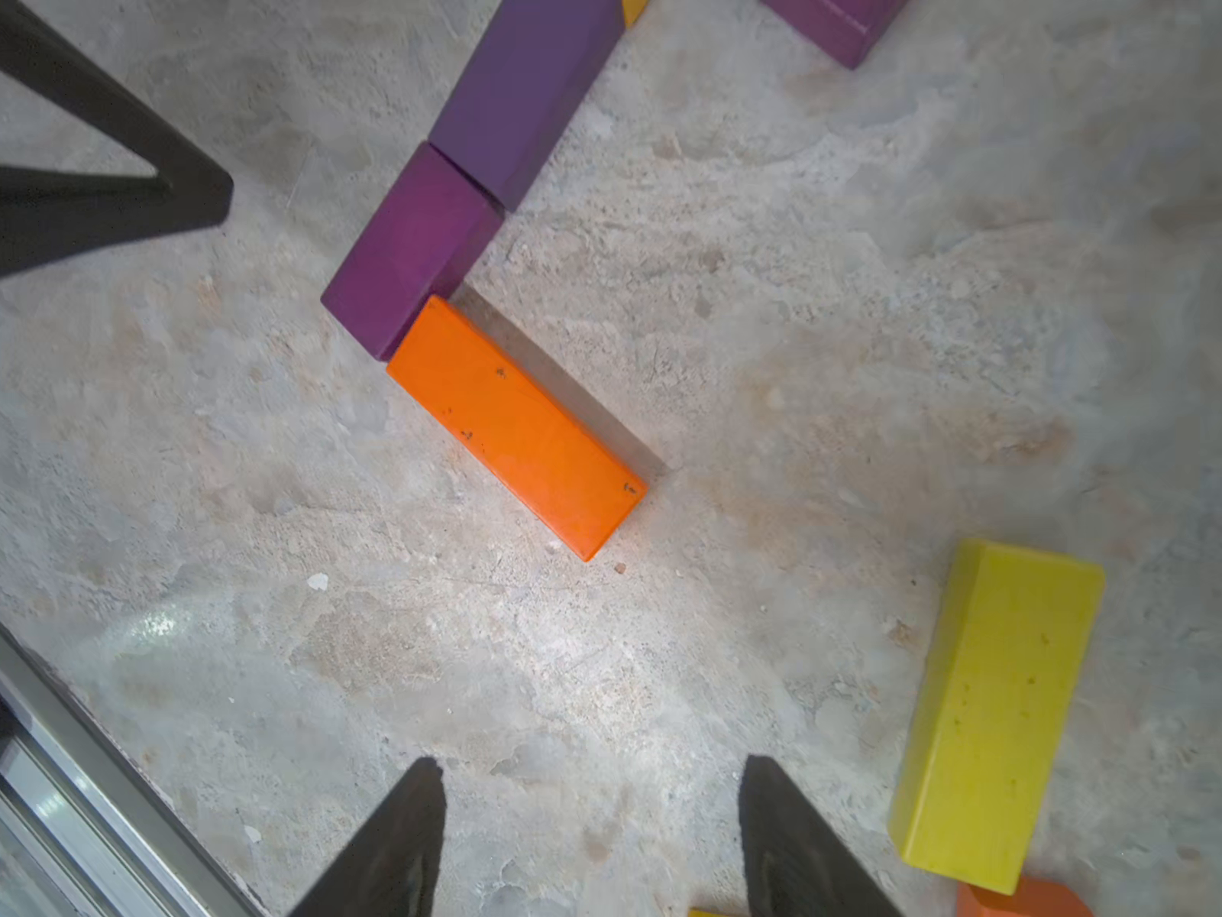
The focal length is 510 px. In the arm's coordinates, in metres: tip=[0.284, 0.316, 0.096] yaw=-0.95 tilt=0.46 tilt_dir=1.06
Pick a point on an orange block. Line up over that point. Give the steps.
Orange block: pixel (554, 466)
Spot straight below the gripper: (644, 635)
Offset right in the image: about -0.027 m
Offset up in the image: about 0.054 m
Image right, in the arm's axes = (cos(yaw), sin(yaw)) = (cos(-0.95), sin(-0.95)) = (0.582, -0.813)
Image up, in the arm's axes = (-sin(yaw), cos(yaw)) = (0.813, 0.582)
Move = offset right * image right + offset up * image up = -0.027 * (0.582, -0.813) + 0.054 * (0.813, 0.582) = (0.028, 0.053) m
Target = tip + move = (0.284, 0.316) + (0.028, 0.053) = (0.312, 0.369) m
Distance to move = sqrt(0.028^2 + 0.053^2) = 0.060 m
Lined up before moving (within 0.02 m)? 0.060 >= 0.02, so no
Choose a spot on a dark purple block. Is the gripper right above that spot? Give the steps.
Dark purple block: pixel (544, 49)
Spot straight below the gripper: (644, 635)
Offset right in the image: about -0.029 m
Offset up in the image: about 0.169 m
Image right, in the arm's axes = (cos(yaw), sin(yaw)) = (cos(-0.95), sin(-0.95)) = (0.582, -0.813)
Image up, in the arm's axes = (-sin(yaw), cos(yaw)) = (0.813, 0.582)
Move = offset right * image right + offset up * image up = -0.029 * (0.582, -0.813) + 0.169 * (0.813, 0.582) = (0.121, 0.122) m
Target = tip + move = (0.284, 0.316) + (0.121, 0.122) = (0.405, 0.438) m
Distance to move = sqrt(0.121^2 + 0.122^2) = 0.172 m
Lined up (within 0.02 m)? 0.172 >= 0.02, so no
